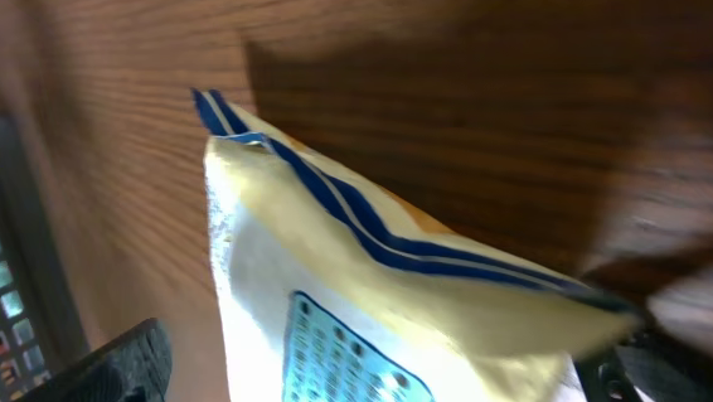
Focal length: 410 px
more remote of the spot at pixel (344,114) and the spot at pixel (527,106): spot at pixel (344,114)
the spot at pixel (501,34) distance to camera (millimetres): 86
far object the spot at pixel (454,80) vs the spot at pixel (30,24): spot at pixel (30,24)
